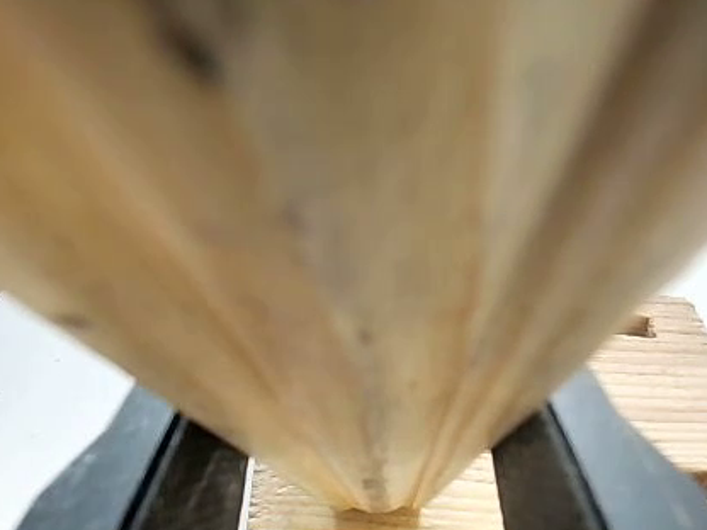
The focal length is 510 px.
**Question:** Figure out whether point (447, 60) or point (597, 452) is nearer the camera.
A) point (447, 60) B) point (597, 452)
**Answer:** A

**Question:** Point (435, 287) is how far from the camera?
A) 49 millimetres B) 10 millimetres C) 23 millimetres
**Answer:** A

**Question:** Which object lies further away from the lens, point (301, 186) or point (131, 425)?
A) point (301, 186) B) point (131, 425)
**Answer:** B

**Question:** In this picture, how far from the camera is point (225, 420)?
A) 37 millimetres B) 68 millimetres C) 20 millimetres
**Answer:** B

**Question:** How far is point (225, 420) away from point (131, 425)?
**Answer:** 12 millimetres

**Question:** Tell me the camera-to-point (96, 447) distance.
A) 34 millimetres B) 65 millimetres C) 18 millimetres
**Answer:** B

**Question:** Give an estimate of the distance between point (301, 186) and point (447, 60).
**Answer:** 14 millimetres

